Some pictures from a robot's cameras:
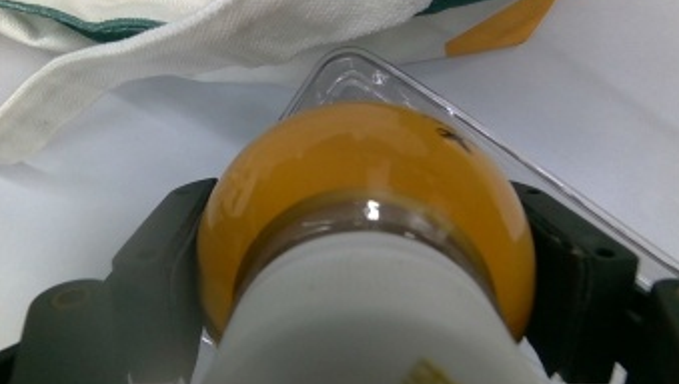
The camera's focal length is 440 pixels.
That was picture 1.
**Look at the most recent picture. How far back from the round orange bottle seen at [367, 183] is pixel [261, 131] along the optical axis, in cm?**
13.0

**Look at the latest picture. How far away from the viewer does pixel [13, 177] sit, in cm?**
21.5

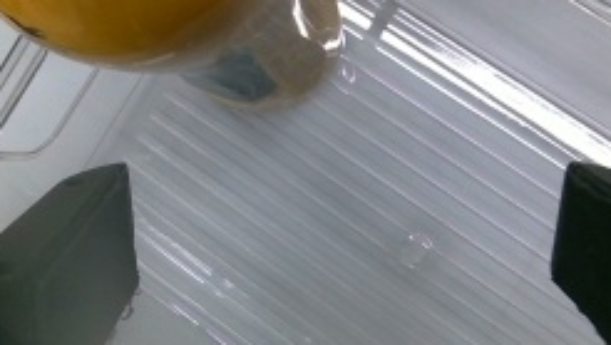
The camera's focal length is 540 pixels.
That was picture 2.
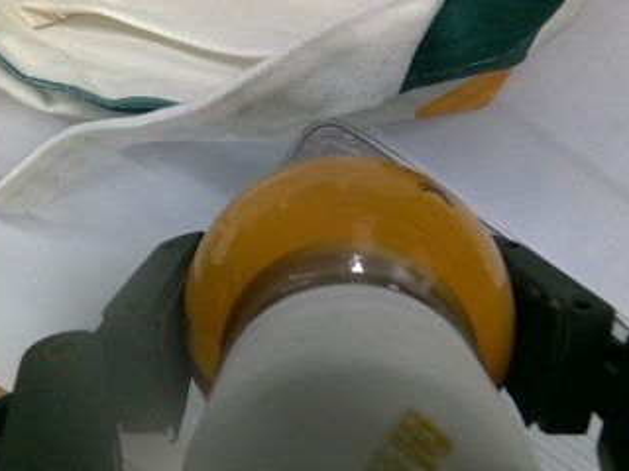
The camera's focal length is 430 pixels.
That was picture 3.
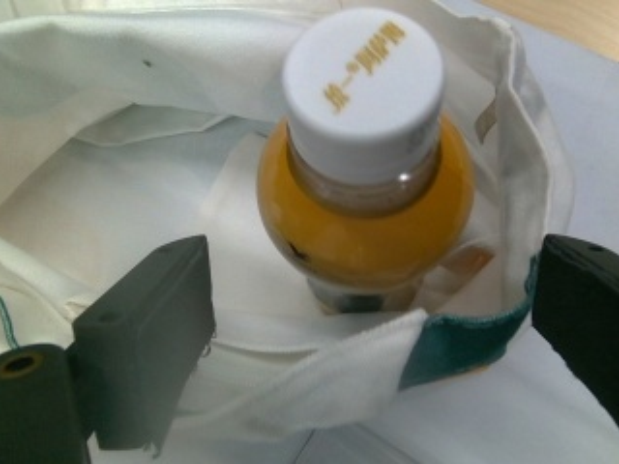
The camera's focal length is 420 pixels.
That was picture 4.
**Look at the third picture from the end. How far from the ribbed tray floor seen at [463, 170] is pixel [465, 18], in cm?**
5.7

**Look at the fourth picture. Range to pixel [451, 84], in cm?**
18.7

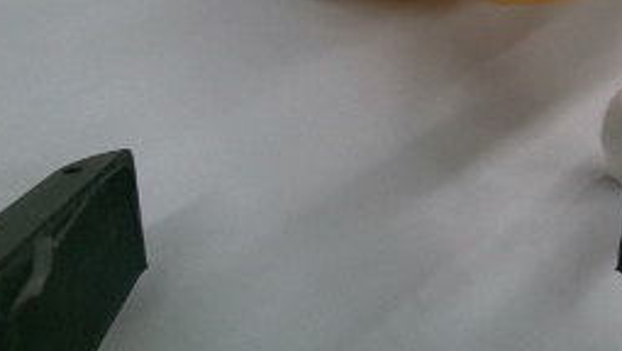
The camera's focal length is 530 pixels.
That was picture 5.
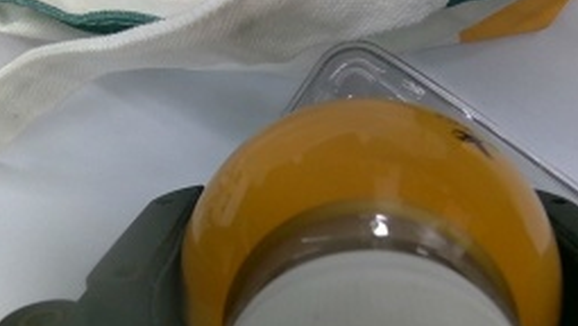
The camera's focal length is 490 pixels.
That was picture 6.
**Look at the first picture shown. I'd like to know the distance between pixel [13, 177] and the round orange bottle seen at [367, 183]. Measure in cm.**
22.5

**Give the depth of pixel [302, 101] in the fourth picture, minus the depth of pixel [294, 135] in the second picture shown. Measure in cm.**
-13.8

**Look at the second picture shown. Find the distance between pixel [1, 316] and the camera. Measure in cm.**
6.4

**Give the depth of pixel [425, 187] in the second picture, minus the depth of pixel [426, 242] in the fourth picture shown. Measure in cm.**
10.3

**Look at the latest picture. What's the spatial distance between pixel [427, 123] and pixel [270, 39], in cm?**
4.0

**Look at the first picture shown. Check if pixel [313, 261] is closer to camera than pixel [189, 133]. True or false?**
True

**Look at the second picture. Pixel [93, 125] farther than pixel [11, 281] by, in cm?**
15.8

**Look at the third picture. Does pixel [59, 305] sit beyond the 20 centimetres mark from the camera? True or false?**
True

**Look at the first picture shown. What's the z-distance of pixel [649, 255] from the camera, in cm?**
20.4

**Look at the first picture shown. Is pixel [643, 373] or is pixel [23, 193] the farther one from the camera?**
pixel [23, 193]

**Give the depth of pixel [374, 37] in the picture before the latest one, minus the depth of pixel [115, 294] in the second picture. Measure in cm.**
5.8

